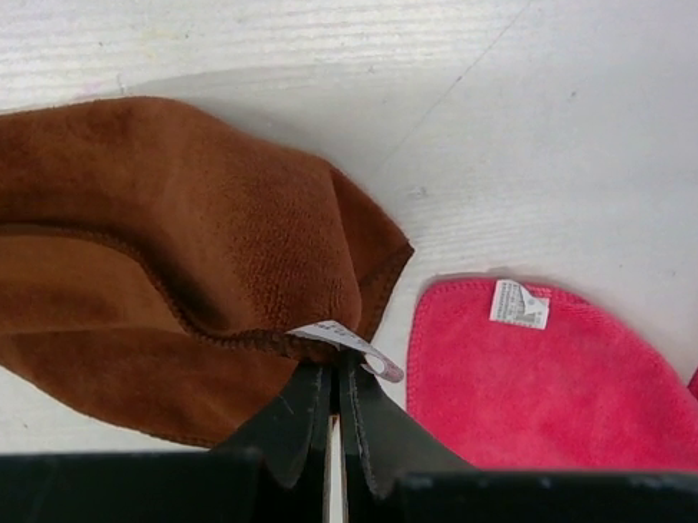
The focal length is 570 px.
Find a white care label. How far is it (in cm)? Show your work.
Pixel: (516, 307)
Opposite edges: (493, 298), (547, 309)
Size in pixels = √((547 − 493)² + (309 − 298)²) = 55 px
Real size ≈ 2.4 cm
Distance = focal length × real size / size in pixels = 570 × 2.4 / 55 = 24.9 cm
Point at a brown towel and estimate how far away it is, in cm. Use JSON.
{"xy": [126, 250], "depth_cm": 24.2}
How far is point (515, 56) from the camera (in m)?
0.230
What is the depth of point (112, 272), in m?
0.248
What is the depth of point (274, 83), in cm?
23.3
